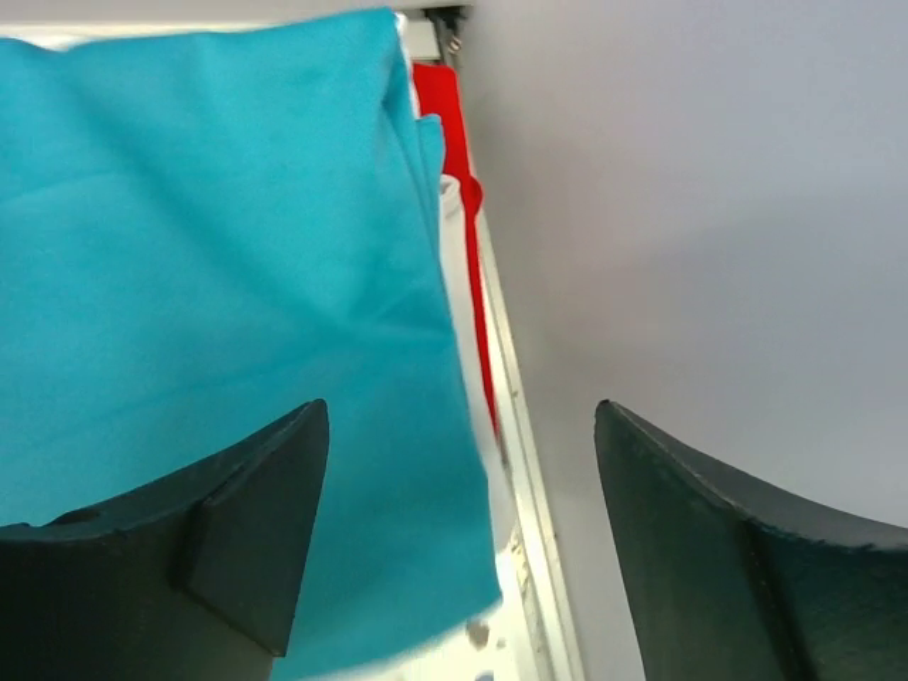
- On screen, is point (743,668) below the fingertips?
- yes
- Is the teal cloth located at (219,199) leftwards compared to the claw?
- yes
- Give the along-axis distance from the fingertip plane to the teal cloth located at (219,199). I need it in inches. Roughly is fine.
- 3 in
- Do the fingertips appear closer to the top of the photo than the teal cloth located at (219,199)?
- no
